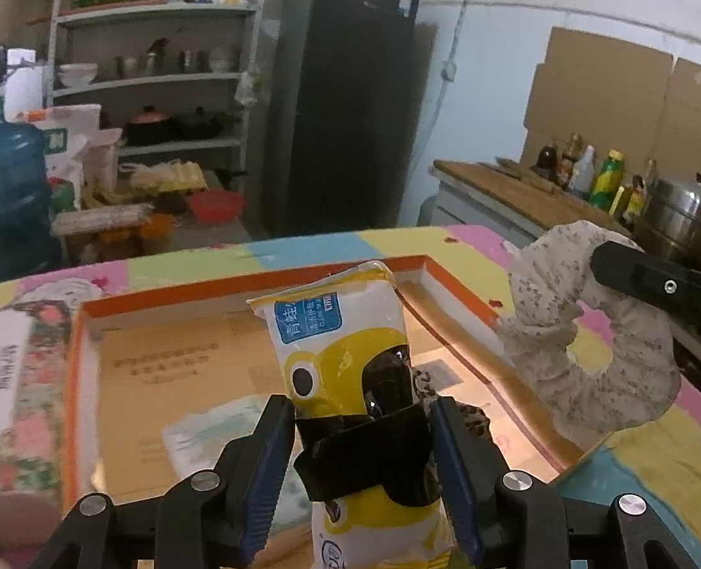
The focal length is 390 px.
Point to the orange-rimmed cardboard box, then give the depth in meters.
(84,353), 0.21 m
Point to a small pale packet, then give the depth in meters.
(211,432), 0.17 m
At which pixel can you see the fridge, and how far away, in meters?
(341,105), 1.77 m
